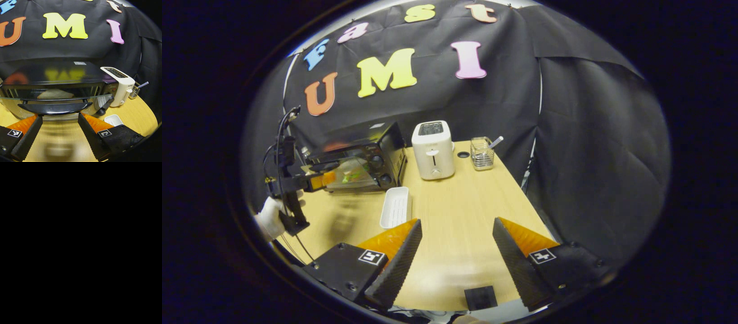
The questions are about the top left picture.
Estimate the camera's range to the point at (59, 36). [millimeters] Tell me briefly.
About 452 mm.
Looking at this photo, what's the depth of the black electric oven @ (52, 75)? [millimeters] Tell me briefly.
184 mm.
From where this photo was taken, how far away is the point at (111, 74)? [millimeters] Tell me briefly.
Estimated at 316 mm.
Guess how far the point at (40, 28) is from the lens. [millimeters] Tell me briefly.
Roughly 379 mm from the viewpoint.
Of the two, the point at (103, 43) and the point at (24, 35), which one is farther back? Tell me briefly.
It would be the point at (103, 43).
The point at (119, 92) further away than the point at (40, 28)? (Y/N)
N
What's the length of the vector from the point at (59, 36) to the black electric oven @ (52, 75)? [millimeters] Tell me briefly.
Somewhere around 431 mm.
